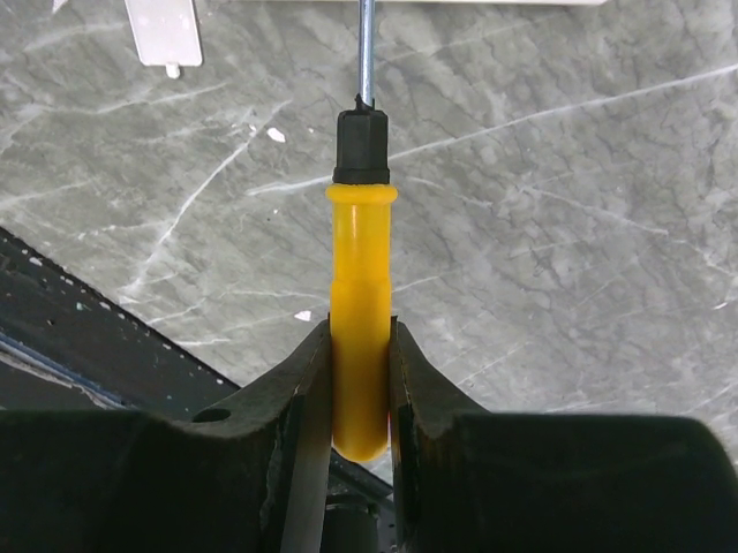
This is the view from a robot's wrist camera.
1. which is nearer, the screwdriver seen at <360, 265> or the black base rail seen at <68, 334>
screwdriver
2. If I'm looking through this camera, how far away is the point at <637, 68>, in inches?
7.7
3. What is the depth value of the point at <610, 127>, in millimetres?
210
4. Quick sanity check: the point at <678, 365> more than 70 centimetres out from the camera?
No
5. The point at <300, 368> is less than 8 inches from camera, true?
Yes
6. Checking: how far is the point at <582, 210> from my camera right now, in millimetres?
237
